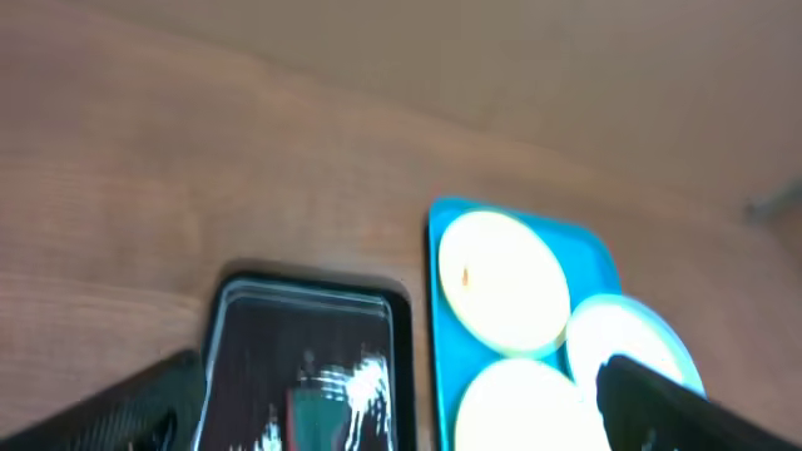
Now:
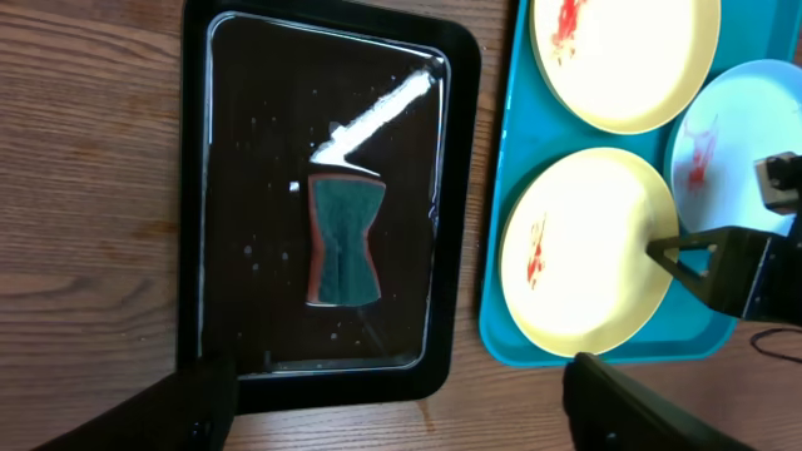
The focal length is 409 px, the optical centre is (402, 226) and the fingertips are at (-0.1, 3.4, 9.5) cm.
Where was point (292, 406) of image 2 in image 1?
out of view
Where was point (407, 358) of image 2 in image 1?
out of view
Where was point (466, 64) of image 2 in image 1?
[402, 305]
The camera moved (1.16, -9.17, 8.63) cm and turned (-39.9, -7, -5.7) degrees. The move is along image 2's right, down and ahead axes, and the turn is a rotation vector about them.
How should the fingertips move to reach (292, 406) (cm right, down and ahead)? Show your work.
In image 1: out of view, so can't triangulate
Estimated depth ≈ 30.1 cm
Right of the camera ≈ -8.2 cm
Down from the camera ≈ 13.4 cm
Offset = (right, down, depth) - fingertips = (-8.2, 13.4, 30.1) - (-0.1, 3.4, 9.5) = (-8.1, 10.0, 20.6) cm
If I closed now, would that point be between the fingertips? no
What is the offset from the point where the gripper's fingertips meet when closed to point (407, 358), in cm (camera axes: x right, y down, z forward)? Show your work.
In image 1: out of view, so can't triangulate
Estimated depth ≈ 33.7 cm
Right of the camera = (x - centre x) · depth / focal length = (407 - 402) · 33.7 / 409 = 0.4 cm
Down from the camera = (y - centre y) · depth / focal length = (358 - 226) · 33.7 / 409 = 10.9 cm
Offset = (right, down, depth) - fingertips = (0.4, 10.9, 33.7) - (-0.1, 3.4, 9.5) = (0.5, 7.5, 24.2) cm
If I closed now, would that point be between the fingertips? no
